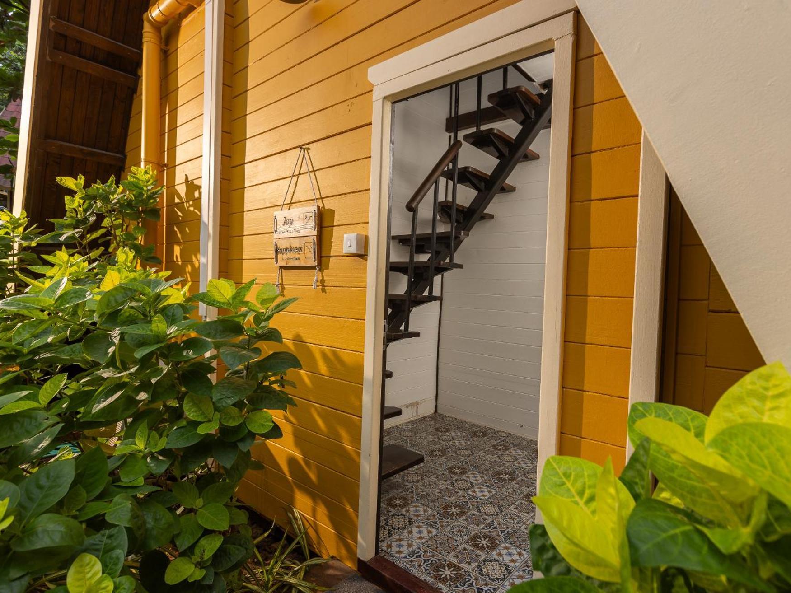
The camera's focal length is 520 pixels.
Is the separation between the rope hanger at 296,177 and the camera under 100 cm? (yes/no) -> No.
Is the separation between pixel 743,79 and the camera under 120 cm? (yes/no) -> Yes.
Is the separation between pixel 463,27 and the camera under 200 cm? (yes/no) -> Yes.
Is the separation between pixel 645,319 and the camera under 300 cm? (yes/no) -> Yes.
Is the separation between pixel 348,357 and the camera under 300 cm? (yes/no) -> Yes.
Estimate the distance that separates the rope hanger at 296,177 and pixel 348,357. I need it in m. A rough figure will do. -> Approx. 0.77 m.
